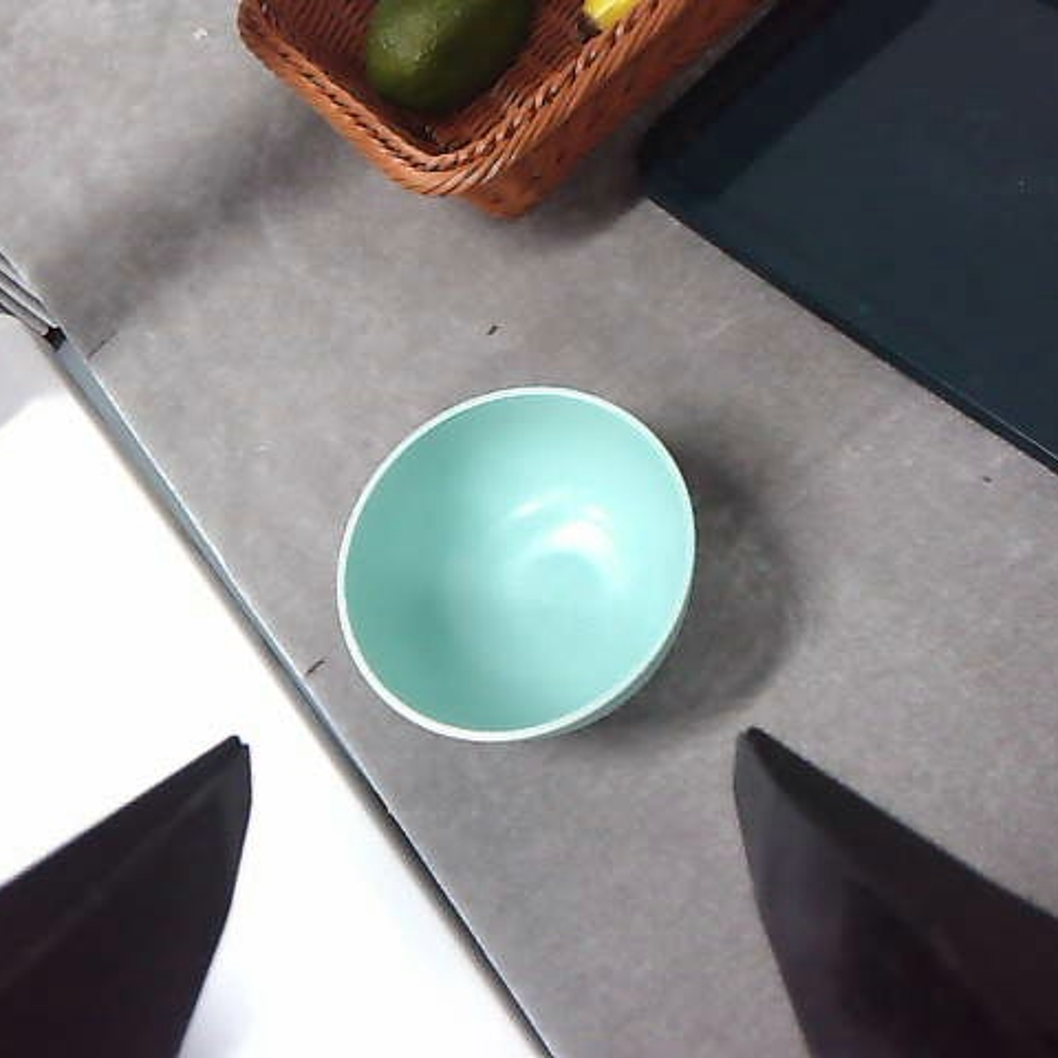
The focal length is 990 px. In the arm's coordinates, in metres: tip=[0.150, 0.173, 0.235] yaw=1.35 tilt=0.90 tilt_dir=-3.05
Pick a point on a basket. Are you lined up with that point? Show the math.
Basket: at (503, 153)
Where the gripper would land if lowered vertically: (748, 926)
Offset right in the picture ≈ -0.049 m
Offset up in the picture ≈ 0.264 m
Picture right, in the arm's axes = (cos(yaw), sin(yaw)) = (cos(1.35), sin(1.35)) = (0.219, 0.976)
Picture up, in the arm's axes = (-sin(yaw), cos(yaw)) = (-0.976, 0.219)
Move = offset right × picture right + offset up × picture up = -0.049 × (0.219, 0.976) + 0.264 × (-0.976, 0.219) = (-0.268, 0.010) m
New position = tip + move = (0.150, 0.173) + (-0.268, 0.010) = (-0.118, 0.183) m
Length of the move = √((-0.268)² + 0.010²) = 0.268 m
Lined up (within 0.02 m)? 0.268 ≥ 0.02, so no
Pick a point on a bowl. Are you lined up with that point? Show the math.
Bowl: at (519, 552)
Where the gripper would land if lowered vertically: (748, 926)
Offset right in the picture ≈ -0.068 m
Offset up in the picture ≈ 0.131 m
Picture right, in the arm's axes = (cos(yaw), sin(yaw)) = (cos(1.35), sin(1.35)) = (0.219, 0.976)
Picture up, in the arm's axes = (-sin(yaw), cos(yaw)) = (-0.976, 0.219)
Move = offset right × picture right + offset up × picture up = -0.068 × (0.219, 0.976) + 0.131 × (-0.976, 0.219) = (-0.143, -0.038) m
New position = tip + move = (0.150, 0.173) + (-0.143, -0.038) = (0.007, 0.135) m
Length of the move = √((-0.143)² + (-0.038)²) = 0.148 m
Lined up (within 0.02 m)? 0.148 ≥ 0.02, so no
